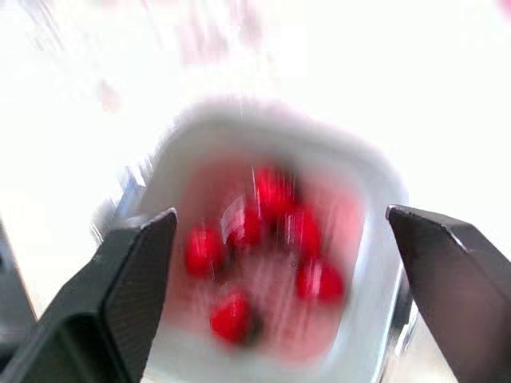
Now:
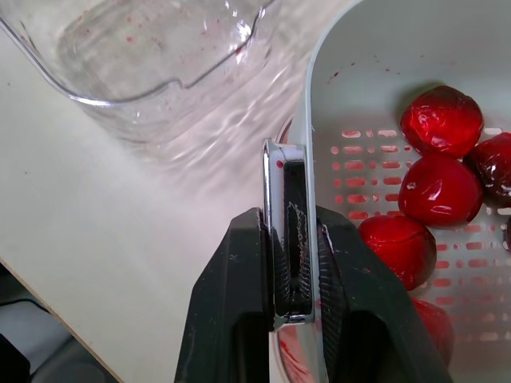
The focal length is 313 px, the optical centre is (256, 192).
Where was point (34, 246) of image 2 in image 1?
out of view
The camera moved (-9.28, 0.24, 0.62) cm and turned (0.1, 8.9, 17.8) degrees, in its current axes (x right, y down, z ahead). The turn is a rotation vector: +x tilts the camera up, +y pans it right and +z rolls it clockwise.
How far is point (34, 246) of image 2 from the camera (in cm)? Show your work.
Match in image 1: out of view, so can't triangulate
Estimated depth: about 19.9 cm
